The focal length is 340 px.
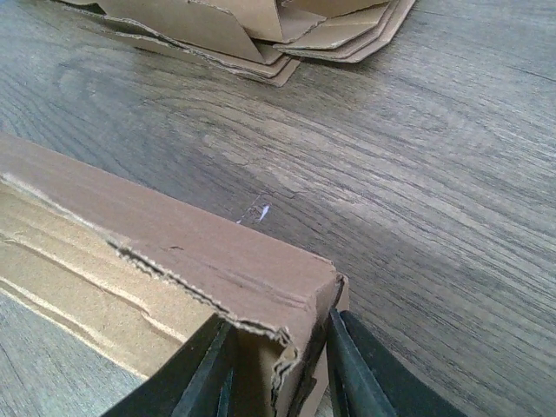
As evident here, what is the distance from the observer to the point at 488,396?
0.152 metres

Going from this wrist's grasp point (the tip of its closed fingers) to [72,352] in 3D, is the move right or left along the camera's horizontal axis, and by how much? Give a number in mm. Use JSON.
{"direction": "left", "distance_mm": 124}

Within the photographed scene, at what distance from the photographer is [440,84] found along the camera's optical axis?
0.239 m

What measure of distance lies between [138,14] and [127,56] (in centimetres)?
7.1

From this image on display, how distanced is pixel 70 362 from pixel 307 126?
21.4cm

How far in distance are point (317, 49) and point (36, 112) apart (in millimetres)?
272

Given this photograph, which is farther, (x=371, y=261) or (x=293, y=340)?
(x=371, y=261)

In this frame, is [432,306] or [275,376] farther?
[432,306]

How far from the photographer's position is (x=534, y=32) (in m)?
0.243

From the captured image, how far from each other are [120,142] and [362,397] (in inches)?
10.73

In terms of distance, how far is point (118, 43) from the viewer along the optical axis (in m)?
0.346

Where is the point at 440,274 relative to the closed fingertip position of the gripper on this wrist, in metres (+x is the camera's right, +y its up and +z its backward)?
(0.086, -0.001, -0.085)

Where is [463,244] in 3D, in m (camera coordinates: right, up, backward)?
(0.103, -0.020, -0.185)

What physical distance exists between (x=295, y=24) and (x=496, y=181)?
190 millimetres

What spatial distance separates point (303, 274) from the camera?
0.099 metres

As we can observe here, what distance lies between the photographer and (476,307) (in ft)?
0.556

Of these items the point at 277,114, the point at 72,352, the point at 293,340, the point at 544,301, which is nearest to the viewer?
the point at 293,340

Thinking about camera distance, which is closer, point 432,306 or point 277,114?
point 432,306

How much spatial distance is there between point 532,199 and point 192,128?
0.763ft

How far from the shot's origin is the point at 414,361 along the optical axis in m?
0.164

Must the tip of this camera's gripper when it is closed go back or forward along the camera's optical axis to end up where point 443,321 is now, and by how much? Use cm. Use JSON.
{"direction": "forward", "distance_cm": 7.4}

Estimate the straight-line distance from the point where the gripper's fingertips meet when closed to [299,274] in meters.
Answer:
0.016

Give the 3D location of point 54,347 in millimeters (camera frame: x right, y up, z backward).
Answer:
(-136, -85, -206)

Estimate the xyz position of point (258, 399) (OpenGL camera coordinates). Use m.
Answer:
(-0.004, -0.048, -0.084)

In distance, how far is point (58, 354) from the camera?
0.203 m

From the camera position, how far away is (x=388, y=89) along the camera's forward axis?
24.6 centimetres

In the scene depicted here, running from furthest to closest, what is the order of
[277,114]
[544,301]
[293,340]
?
1. [277,114]
2. [544,301]
3. [293,340]
